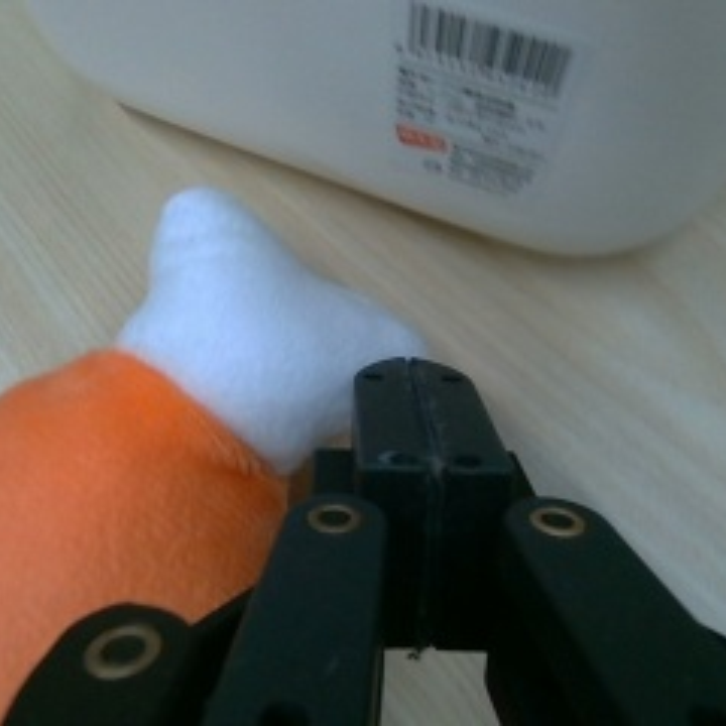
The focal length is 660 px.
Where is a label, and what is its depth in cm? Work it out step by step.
Pixel: (482, 71)
Edges: (398, 82), (556, 122)
Apparent size = √((556 - 398)² + (122 - 82)²) = 163 px
True size ≈ 2.7 cm
Depth = focal length · true size / apparent size = 660 · 2.7 / 163 = 10.9 cm
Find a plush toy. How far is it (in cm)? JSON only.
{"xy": [89, 500], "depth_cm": 8.4}
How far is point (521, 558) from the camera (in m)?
0.065
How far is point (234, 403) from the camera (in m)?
0.100
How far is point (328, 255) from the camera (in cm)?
15.6
